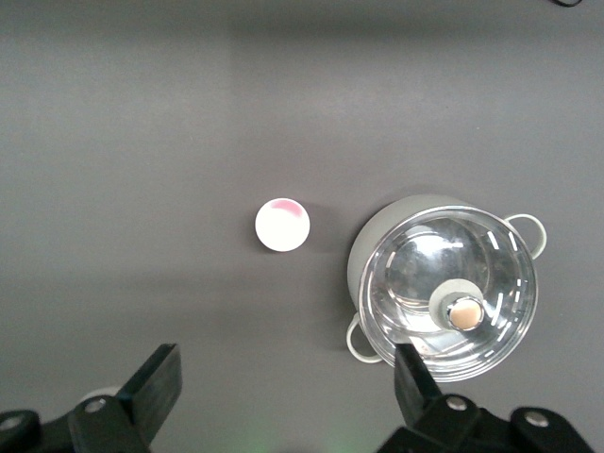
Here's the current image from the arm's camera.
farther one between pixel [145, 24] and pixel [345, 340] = pixel [345, 340]
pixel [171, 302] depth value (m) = 0.622
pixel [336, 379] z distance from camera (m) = 0.649
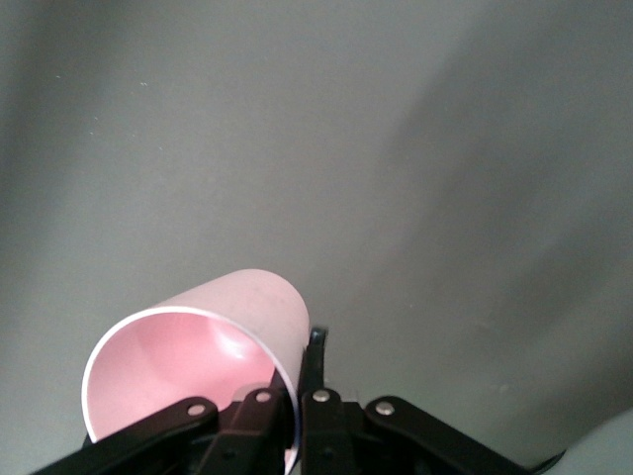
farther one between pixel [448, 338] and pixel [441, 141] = pixel [448, 338]
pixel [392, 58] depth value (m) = 0.459
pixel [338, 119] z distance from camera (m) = 0.488
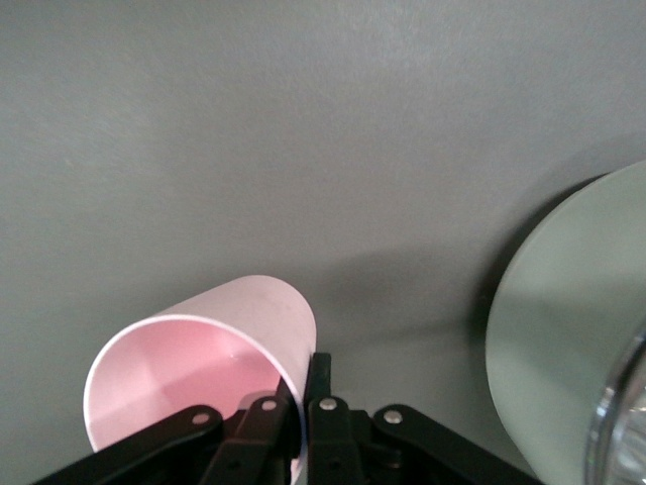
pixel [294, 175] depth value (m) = 0.266
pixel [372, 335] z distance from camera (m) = 0.289
